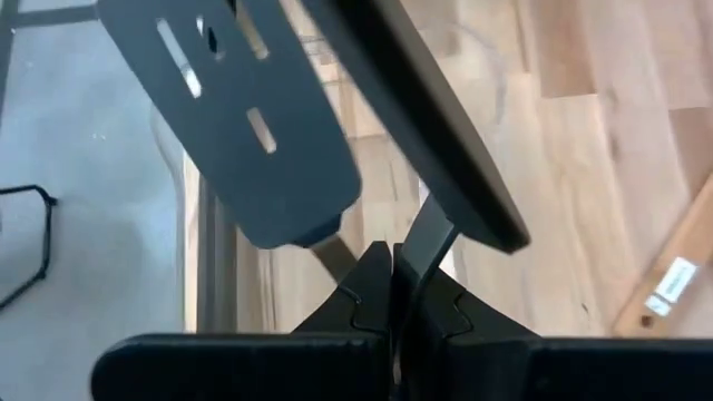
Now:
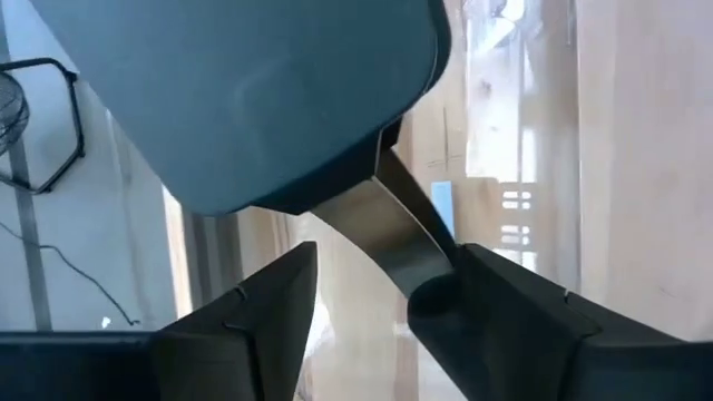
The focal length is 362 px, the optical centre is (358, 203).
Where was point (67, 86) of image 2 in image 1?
[45, 210]
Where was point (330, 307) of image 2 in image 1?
hidden
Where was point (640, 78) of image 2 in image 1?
hidden
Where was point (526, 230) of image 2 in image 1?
hidden
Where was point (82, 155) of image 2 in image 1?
[43, 277]
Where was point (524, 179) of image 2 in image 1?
hidden
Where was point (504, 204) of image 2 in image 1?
hidden
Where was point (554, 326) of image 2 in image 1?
on the gripper
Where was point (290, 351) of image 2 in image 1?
on the gripper
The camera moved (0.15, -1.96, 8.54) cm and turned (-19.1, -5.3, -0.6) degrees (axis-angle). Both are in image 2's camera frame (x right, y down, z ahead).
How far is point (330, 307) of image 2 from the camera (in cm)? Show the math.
Match in image 1: hidden, so can't triangulate
Depth ≈ 19.5 cm
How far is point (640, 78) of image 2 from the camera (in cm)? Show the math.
Match in image 1: hidden, so can't triangulate
Depth ≈ 15.3 cm
